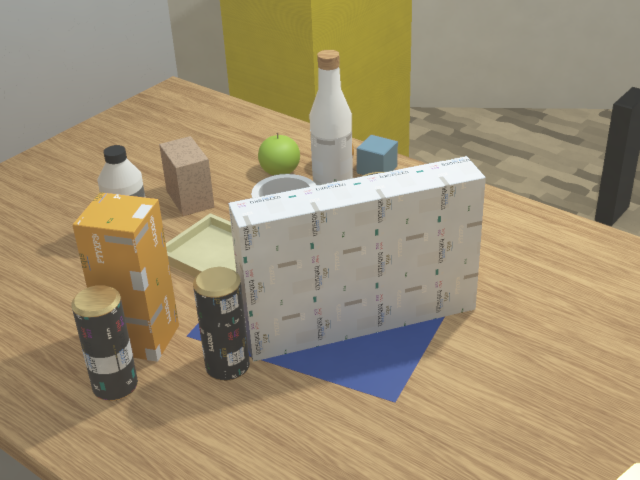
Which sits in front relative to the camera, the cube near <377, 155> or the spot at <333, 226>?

spot at <333, 226>

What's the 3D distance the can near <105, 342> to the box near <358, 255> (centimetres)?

30.0

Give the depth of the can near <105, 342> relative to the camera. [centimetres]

101.3

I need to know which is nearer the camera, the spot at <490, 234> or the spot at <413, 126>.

spot at <490, 234>

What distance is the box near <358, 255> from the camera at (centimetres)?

107.0

